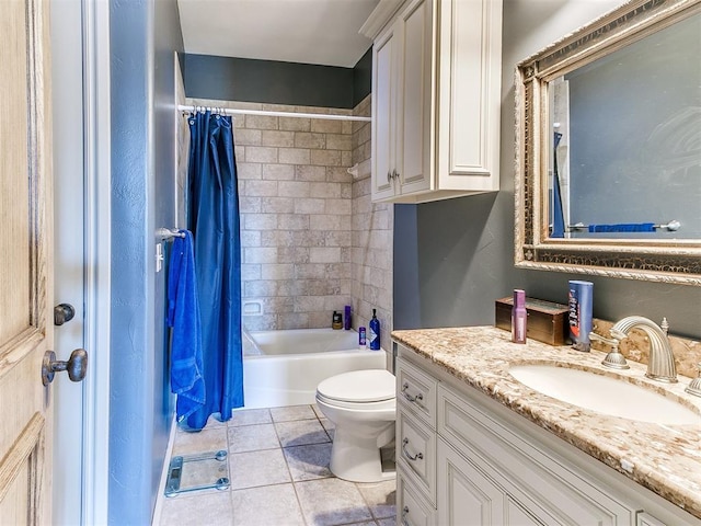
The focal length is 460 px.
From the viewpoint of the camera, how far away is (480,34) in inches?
67.0

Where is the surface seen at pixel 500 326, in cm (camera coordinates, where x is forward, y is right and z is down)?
(165, 54, 23)

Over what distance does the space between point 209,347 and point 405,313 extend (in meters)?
1.29

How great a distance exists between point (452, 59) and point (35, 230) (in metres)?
1.46

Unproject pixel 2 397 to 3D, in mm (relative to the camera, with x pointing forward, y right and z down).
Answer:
(605, -463, 178)

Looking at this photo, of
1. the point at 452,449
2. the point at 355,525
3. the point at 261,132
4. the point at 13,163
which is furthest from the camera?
the point at 261,132

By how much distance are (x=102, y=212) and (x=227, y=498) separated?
1374 mm

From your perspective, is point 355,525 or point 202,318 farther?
point 202,318

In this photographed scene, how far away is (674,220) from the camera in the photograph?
1.14 meters

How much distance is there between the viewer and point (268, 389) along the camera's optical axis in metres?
3.14

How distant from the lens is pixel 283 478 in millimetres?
2215

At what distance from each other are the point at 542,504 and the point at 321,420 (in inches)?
85.4

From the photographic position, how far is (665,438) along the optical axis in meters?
0.75

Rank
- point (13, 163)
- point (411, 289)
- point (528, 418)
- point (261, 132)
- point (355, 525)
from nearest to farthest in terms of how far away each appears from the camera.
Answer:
point (13, 163) < point (528, 418) < point (355, 525) < point (411, 289) < point (261, 132)

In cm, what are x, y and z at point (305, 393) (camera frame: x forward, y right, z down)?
(318, -32, 91)

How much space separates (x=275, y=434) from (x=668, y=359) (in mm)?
2182

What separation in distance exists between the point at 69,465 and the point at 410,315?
5.67 feet

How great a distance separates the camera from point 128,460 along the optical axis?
1.55m

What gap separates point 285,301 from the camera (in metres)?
3.74

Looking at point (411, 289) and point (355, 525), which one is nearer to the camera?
point (355, 525)

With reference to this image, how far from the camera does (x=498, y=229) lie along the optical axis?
5.83ft

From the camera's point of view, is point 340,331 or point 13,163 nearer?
point 13,163

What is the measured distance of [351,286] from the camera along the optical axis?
3863 mm
